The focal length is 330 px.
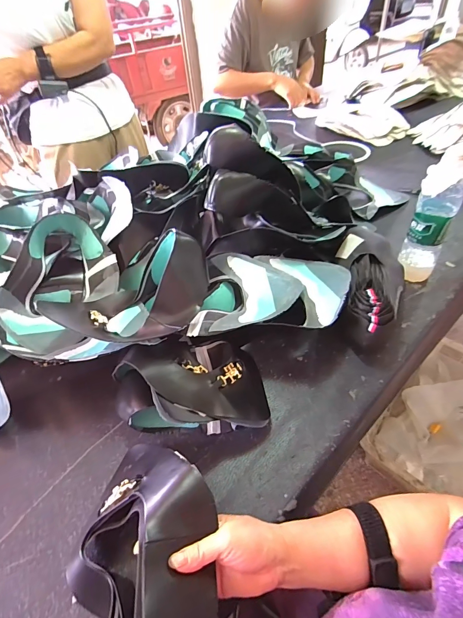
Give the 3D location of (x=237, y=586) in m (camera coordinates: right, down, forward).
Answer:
(0.006, 0.249, 0.296)

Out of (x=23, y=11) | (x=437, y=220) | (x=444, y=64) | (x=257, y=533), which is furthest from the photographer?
(x=444, y=64)

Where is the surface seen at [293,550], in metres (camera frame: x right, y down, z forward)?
(0.055, 0.215, 0.293)

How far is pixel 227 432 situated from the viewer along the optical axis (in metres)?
0.44

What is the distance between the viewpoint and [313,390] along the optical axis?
0.47 m

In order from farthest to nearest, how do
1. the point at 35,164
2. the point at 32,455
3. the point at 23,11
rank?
the point at 35,164 > the point at 23,11 > the point at 32,455

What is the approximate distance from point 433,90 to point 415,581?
1674mm

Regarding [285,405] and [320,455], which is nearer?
[320,455]

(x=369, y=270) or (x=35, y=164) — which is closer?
(x=369, y=270)

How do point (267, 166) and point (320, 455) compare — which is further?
point (267, 166)

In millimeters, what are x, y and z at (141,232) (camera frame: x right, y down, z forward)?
(-159, -135, 582)

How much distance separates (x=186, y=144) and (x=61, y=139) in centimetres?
43.0

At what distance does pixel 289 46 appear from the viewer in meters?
1.43

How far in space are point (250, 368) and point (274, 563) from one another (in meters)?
0.23

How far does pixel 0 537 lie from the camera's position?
1.248 feet

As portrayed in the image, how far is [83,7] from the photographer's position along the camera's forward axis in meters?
0.82

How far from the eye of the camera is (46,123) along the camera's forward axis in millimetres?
940

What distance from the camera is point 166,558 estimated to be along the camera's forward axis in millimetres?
279

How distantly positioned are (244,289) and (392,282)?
0.808 ft

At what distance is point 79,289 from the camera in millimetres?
543

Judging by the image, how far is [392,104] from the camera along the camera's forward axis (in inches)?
47.60

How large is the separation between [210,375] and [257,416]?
0.08 m

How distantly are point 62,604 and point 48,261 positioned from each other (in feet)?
1.51
